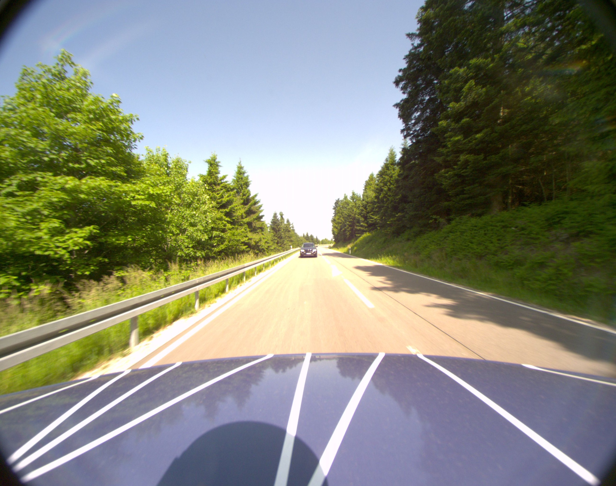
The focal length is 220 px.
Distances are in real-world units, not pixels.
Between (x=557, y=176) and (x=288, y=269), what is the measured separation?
15731mm

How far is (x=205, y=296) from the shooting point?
6499 mm

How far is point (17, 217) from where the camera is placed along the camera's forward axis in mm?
6044

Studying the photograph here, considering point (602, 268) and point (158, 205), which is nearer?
point (602, 268)

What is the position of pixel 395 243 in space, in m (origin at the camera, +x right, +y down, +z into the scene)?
(9.24, -0.17, 23.07)

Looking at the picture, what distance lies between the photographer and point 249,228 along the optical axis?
2973 centimetres

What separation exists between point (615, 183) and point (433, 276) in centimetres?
664

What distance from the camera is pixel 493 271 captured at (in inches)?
347

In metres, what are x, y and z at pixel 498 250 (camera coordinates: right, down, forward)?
(8.54, 0.22, 9.76)

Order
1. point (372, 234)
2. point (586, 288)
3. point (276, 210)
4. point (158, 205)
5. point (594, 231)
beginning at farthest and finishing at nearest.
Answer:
point (276, 210), point (372, 234), point (158, 205), point (594, 231), point (586, 288)

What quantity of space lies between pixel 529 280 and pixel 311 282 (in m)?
7.57

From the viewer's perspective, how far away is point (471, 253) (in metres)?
10.8

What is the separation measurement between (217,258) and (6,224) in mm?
16117

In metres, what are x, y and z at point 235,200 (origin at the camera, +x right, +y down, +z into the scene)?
(-7.94, -4.82, 23.41)

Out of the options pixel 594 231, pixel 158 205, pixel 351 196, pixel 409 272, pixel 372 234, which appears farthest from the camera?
pixel 351 196

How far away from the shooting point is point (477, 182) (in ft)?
40.7

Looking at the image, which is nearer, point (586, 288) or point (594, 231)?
point (586, 288)

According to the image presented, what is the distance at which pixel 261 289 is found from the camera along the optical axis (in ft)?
26.8

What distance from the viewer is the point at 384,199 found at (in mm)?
29246

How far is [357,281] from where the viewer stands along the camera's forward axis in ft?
29.9

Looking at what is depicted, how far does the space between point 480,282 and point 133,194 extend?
42.6 feet

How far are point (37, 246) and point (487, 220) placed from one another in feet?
59.0

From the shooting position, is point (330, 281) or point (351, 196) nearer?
point (330, 281)
